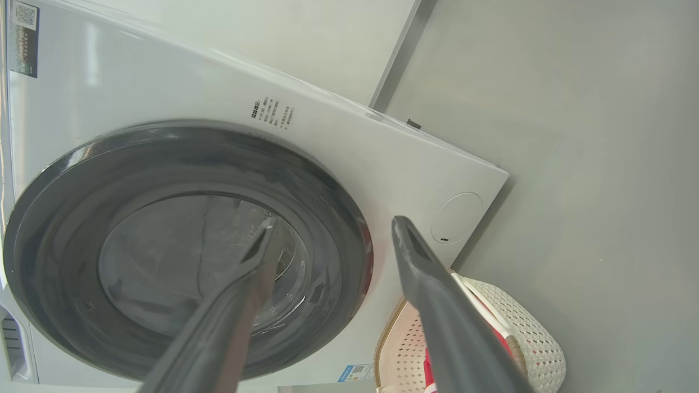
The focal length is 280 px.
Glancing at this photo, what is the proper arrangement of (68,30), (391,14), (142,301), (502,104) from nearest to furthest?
1. (68,30)
2. (142,301)
3. (502,104)
4. (391,14)

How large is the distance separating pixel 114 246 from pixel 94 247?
0.072 feet

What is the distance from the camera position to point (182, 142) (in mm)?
318

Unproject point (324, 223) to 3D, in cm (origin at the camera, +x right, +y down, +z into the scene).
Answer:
(-3.8, 4.2, 41.7)

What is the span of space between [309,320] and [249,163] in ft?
1.00

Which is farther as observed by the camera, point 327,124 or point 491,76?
point 491,76

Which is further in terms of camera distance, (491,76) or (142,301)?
(491,76)

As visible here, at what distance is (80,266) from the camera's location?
34.7 centimetres

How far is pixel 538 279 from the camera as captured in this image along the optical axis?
1.414 ft

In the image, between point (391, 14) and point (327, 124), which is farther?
point (391, 14)

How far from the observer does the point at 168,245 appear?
40.9 centimetres

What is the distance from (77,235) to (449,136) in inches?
29.03

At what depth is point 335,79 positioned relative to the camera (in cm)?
90.4

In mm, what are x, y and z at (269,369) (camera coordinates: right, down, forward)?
(-155, 334, 504)

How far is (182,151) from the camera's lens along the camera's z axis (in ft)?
1.06

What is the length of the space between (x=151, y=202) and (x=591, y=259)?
60.4 cm

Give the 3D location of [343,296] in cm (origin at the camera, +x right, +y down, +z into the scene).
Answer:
(-1.1, 17.4, 46.7)

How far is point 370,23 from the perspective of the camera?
0.87m

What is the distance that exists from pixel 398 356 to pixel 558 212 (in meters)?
0.40

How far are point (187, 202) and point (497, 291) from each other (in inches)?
19.39

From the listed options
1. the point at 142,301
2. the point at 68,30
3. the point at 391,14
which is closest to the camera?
the point at 68,30

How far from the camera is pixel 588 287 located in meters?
0.36

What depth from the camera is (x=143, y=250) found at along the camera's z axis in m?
0.39
